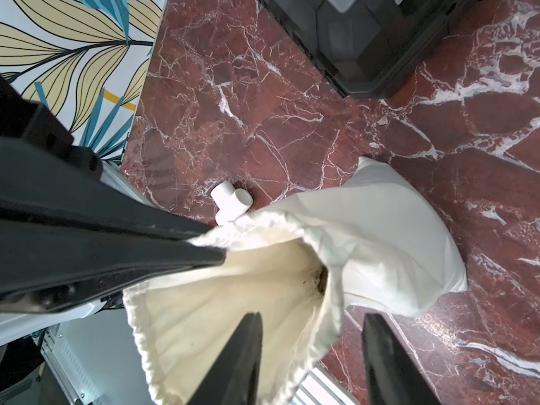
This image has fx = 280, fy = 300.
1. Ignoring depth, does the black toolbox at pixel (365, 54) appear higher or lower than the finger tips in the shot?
higher
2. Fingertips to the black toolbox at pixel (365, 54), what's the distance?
0.190 metres
